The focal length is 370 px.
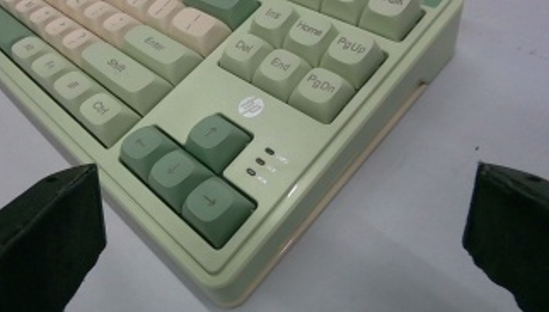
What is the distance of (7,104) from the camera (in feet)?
0.643

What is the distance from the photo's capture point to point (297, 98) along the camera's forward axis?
0.135 meters

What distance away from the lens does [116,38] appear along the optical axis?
0.170m

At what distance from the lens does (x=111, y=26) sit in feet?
0.566

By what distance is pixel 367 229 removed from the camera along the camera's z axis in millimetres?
136

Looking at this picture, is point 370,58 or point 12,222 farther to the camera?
point 370,58

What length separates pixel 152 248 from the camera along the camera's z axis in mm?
139

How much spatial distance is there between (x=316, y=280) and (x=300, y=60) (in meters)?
0.079

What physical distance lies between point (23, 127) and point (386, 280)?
0.188 metres

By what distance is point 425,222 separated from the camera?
13.5cm

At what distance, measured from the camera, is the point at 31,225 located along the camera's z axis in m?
0.062

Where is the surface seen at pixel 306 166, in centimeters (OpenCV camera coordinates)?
(1.0, 0.3, 12.5)

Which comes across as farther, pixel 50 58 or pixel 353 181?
pixel 50 58

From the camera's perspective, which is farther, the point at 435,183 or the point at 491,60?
the point at 491,60

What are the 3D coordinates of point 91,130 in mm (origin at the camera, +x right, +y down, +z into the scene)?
(-75, -10, 146)

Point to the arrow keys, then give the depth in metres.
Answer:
(181, 167), 0.124 metres

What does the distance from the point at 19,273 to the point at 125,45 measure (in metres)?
0.131

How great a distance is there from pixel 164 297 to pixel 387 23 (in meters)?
0.131
